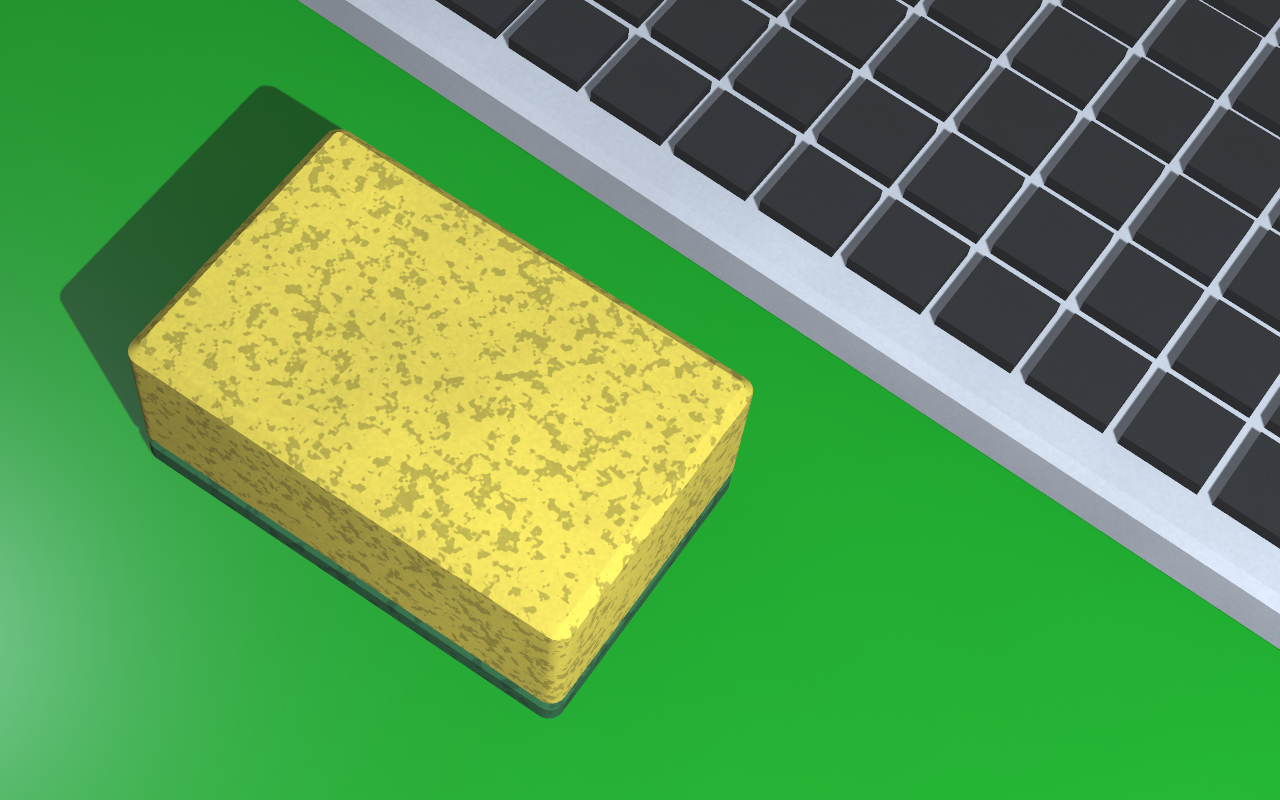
<question>The sponge located at (440, 417) and the spot at pixel (588, 147): how much farther off is the second one (centimeters)? Format: JSON</question>
<answer>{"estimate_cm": 6}</answer>
<question>The spot at pixel (399, 361) and the spot at pixel (1220, 94): how much farther off is the second one (centimeters)? Format: JSON</question>
<answer>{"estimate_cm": 7}</answer>
<question>The spot at pixel (565, 335) and the spot at pixel (929, 40): how much farther off is the second one (centimeters)? Format: JSON</question>
<answer>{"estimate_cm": 6}</answer>
<question>How much distance separates the camera from the spot at pixel (606, 295) (centimeters)? Format: JSON</question>
<answer>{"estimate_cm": 37}</answer>
